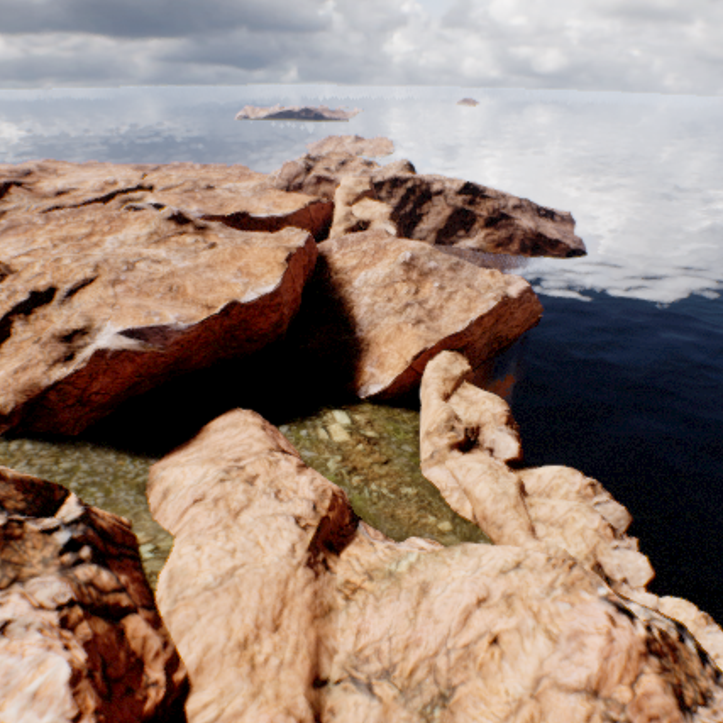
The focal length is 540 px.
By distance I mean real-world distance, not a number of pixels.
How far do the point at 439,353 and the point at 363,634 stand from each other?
28.9m

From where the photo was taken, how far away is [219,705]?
20.0 metres

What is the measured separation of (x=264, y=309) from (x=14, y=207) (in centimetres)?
4773

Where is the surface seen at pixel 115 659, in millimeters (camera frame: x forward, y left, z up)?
(19432, 8626, -10519)

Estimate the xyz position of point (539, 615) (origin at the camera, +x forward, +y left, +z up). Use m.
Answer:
(21.23, -7.04, -10.00)

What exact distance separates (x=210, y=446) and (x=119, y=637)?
48.4 feet

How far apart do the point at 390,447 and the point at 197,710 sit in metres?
23.8

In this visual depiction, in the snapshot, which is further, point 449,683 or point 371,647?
point 371,647

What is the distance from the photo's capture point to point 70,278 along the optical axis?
44.6 meters

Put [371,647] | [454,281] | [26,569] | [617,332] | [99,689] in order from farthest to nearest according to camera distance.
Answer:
1. [617,332]
2. [454,281]
3. [371,647]
4. [26,569]
5. [99,689]

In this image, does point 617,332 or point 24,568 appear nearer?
point 24,568

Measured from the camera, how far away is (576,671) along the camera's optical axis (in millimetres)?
19816

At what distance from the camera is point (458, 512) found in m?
35.7

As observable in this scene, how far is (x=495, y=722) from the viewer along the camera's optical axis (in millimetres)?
19562

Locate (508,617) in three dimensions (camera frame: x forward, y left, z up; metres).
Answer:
(21.50, -5.90, -10.18)

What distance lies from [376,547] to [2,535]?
644 inches

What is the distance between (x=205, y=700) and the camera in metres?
20.2

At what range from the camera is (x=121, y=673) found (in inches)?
758

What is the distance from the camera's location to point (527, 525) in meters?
33.0

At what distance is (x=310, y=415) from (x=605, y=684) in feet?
91.9

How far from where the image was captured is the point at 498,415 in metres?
42.6

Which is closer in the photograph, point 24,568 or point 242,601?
point 24,568

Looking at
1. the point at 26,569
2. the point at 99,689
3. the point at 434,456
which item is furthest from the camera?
the point at 434,456
